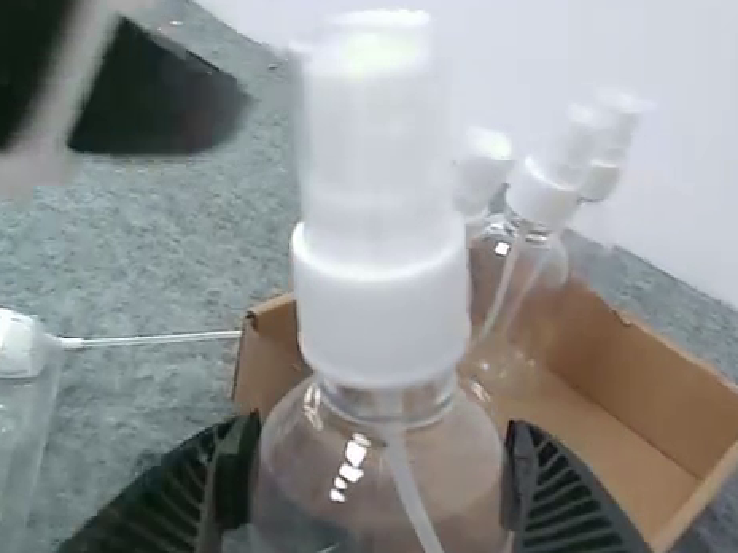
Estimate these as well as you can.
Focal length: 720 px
Question: At what distance from the camera does the point at <581, 494> appear, in mm? Return JSON.
Answer: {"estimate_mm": 104}

Question: At what distance from the camera does the point at <209, 487> appear, in mm? Return JSON.
Answer: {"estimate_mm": 105}

Question: At what distance from the camera does the point at <532, 34> appear, in mm? Return JSON.
Answer: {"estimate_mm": 474}

Question: At what distance from the camera does the point at <649, 40> appear, in mm? Return JSON.
Answer: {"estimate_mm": 432}

Question: At what distance from the camera does the point at <317, 253> appear, in mm? Return JSON.
Answer: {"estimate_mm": 85}

Question: At what distance from the camera does the point at <630, 498> appear, in mm? Return JSON.
Answer: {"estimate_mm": 308}

Question: How far is the point at <290, 26> from where the picture was taken, in mm? Return JSON.
Answer: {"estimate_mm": 599}

Question: need distance the point at <290, 26> to the point at <532, 34>
Measure in mm. Return JSON.
Answer: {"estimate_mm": 218}

